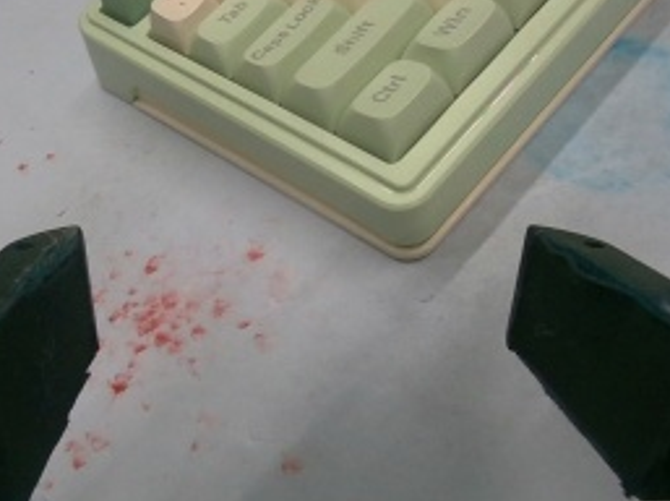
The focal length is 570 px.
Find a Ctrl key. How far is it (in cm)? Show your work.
Location: (405, 97)
Endpoints: (361, 146), (429, 71)
Size in pixels = sqrt((429 - 361)^2 + (146 - 71)^2) = 101 px
True size: about 2.2 cm
Distance = focal length * true size / size in pixels = 570 * 2.2 / 101 = 12.4 cm
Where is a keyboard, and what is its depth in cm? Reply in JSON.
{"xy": [371, 92], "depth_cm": 13.0}
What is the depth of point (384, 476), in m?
0.118
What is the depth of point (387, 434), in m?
0.122
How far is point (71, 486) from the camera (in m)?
0.140
